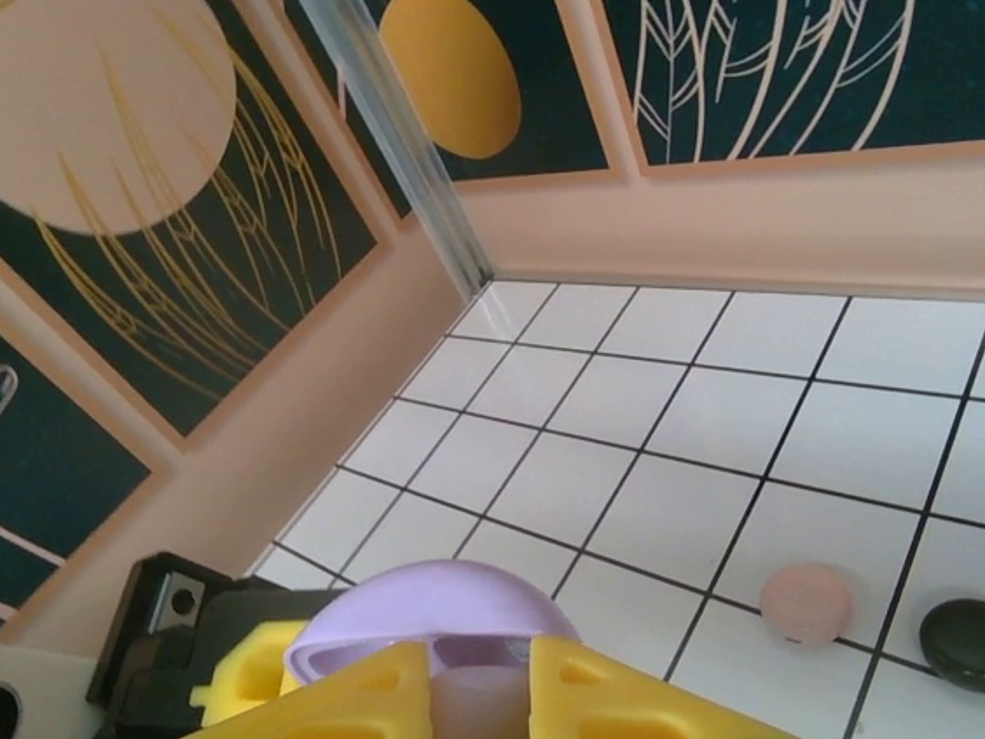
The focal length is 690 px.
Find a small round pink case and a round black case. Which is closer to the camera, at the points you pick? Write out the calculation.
Small round pink case: pixel (807, 603), depth ≈ 40.2 cm
Round black case: pixel (973, 645), depth ≈ 35.0 cm
Depths: 35.0 < 40.2
Closer: round black case
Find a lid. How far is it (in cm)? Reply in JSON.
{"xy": [433, 603], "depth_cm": 9.9}
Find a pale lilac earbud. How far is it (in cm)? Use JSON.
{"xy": [484, 717], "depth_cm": 9.2}
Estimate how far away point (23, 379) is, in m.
0.564
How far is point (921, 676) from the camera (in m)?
0.367
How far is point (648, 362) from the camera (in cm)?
62.6
